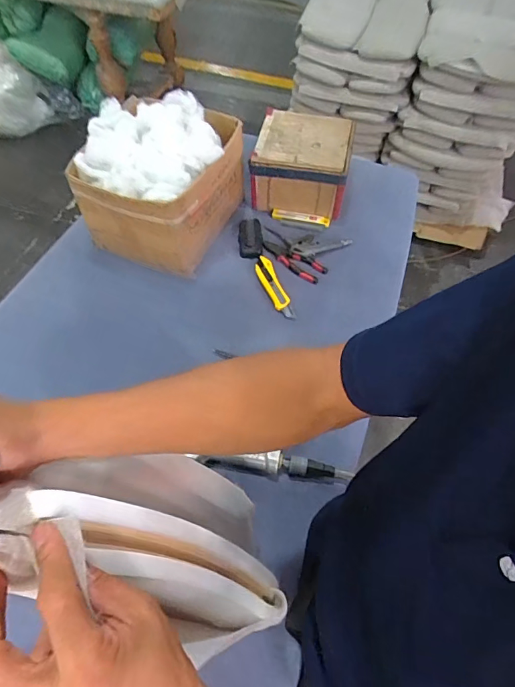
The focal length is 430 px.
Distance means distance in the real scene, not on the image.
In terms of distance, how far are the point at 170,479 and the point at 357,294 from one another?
2.109 ft

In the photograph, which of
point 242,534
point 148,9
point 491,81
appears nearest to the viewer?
point 242,534

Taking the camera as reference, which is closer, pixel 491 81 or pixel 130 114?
pixel 130 114

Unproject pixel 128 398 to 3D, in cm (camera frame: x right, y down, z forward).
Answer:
(-9.4, 4.0, 31.1)

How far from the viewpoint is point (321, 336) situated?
85.6 centimetres

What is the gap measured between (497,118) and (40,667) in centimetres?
178.6

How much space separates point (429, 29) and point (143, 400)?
1.71 m

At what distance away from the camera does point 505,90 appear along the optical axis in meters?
1.36

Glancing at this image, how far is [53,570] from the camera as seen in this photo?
0.23m

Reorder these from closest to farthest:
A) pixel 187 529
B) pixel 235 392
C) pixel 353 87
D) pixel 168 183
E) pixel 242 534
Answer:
pixel 235 392 → pixel 187 529 → pixel 242 534 → pixel 168 183 → pixel 353 87

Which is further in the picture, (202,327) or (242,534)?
(202,327)

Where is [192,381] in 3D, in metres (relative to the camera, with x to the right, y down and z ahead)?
(-0.051, 0.029, 0.333)

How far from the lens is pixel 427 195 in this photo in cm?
173.2

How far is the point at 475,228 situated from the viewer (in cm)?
189.4

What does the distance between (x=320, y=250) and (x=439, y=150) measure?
0.99 m

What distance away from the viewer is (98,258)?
932 mm

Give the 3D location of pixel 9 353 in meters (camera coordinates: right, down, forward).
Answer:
(-0.474, 0.020, 0.816)

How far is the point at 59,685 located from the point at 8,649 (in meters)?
0.03

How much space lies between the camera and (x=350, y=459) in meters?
0.67

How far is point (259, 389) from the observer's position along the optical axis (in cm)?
33.1

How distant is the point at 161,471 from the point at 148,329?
46.9 centimetres

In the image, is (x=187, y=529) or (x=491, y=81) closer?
(x=187, y=529)

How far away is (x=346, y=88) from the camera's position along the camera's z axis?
1548 mm
